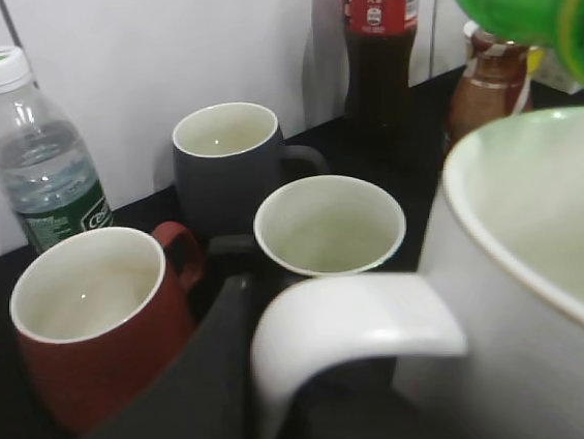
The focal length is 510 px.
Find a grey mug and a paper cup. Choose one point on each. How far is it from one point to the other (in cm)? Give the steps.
Grey mug: at (227, 161), depth ≈ 33.5 cm
Paper cup: at (331, 222), depth ≈ 30.7 cm
Offset in the image plane ≈ 7.4 cm
Depth offset = 33.5 - 30.7 = 2.8 cm
Distance = sqrt(offset in the image plane^2 + depth offset^2) = sqrt(7.4^2 + 2.8^2) = 7.9 cm
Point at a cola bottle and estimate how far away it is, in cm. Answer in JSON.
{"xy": [376, 30], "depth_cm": 39.9}
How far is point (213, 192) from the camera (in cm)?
34.5
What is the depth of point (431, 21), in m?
0.508
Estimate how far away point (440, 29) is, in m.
0.520
